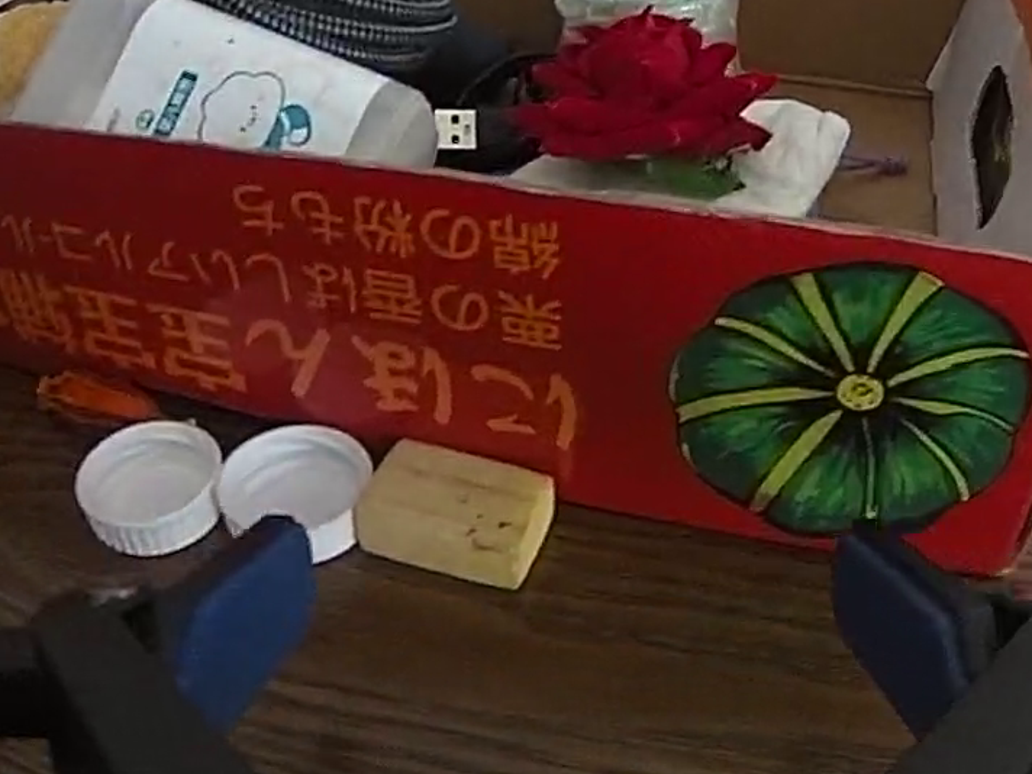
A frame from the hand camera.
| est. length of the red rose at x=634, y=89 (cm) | 5.6 |
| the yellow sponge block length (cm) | 3.4 |
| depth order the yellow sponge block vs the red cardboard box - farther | yellow sponge block |
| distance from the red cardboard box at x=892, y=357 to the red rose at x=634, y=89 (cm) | 10.4 |
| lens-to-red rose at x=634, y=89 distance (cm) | 24.5 |
